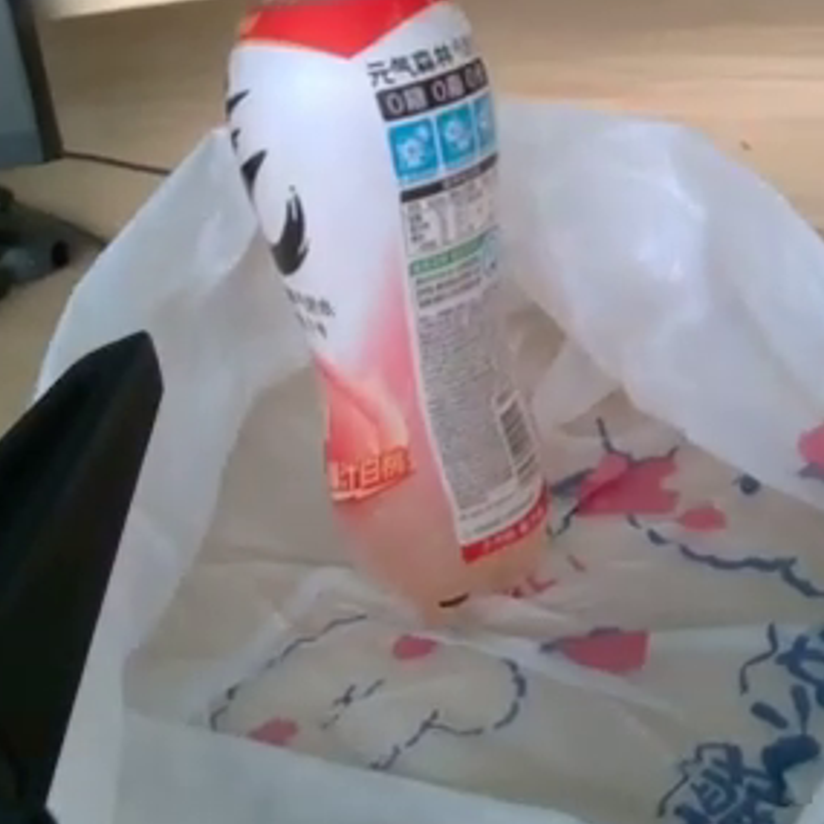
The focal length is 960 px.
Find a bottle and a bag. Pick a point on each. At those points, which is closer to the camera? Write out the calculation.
Bottle: pixel (359, 85), depth ≈ 20.2 cm
Bag: pixel (718, 706), depth ≈ 23.6 cm
Compare the depths: 20.2 < 23.6
Answer: bottle
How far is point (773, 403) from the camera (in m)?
0.291
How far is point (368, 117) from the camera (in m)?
0.204
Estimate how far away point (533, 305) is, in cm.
33.6
